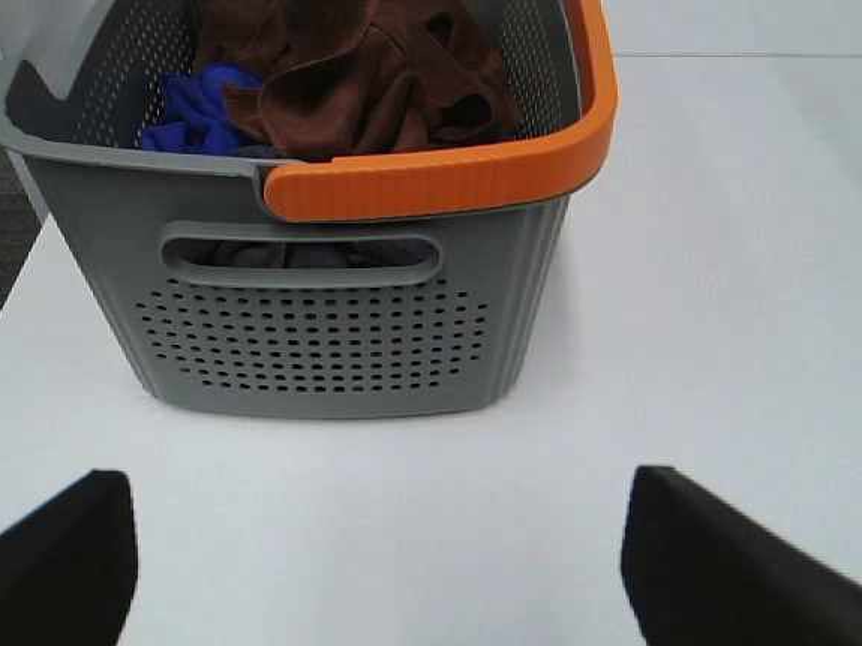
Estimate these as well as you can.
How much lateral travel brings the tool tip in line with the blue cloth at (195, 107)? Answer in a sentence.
Taken left-right from the claw, the blue cloth at (195, 107) is located 11.4 centimeters to the left.

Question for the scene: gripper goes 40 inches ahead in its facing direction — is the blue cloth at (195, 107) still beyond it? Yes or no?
no

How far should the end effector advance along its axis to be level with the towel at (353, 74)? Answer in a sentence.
Along the tool axis, the towel at (353, 74) sits beyond the tool tip by 33.2 centimeters.

